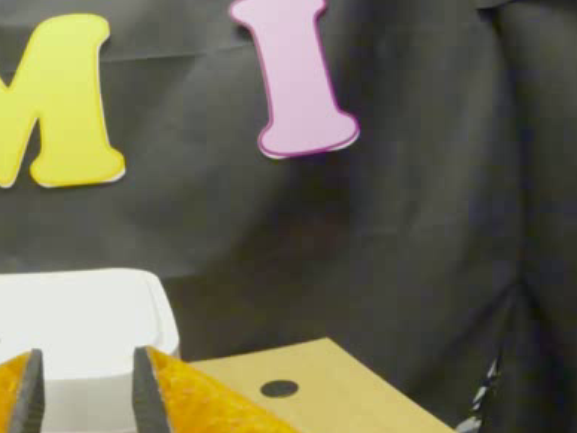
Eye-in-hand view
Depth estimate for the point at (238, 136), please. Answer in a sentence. The camera sees the point at (238, 136) at a depth of 28.2 in.
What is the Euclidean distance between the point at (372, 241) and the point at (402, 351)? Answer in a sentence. The point at (402, 351) lies at a distance from the point at (372, 241) of about 10.4 in.
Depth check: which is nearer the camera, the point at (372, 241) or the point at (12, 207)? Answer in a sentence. Comparing how far the point at (372, 241) and the point at (12, 207) are from the camera, the nearer is the point at (12, 207).
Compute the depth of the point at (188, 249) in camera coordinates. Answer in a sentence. Along the camera's viewing axis, the point at (188, 249) is 28.5 in out.
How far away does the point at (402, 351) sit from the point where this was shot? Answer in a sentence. The point at (402, 351) sits 34.5 in from the camera.
